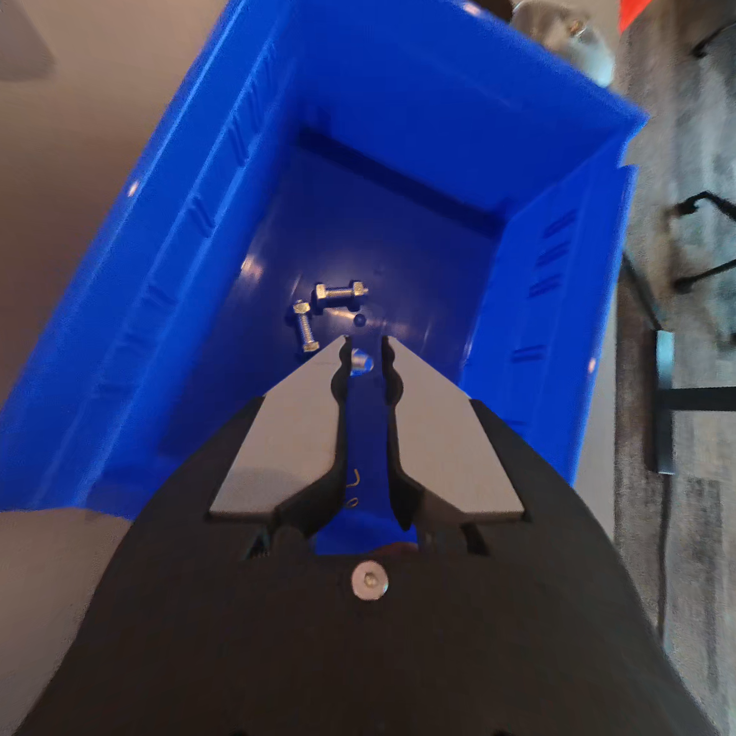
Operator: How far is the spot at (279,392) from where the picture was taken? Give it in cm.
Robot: 9.7 cm.
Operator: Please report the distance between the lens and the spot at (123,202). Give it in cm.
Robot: 11.3 cm.
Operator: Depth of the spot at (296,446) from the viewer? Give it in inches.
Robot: 3.1 in.
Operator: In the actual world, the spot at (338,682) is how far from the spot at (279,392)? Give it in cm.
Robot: 7.0 cm.
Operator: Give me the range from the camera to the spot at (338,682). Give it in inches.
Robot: 1.6 in.
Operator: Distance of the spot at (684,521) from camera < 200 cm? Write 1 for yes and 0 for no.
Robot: 1
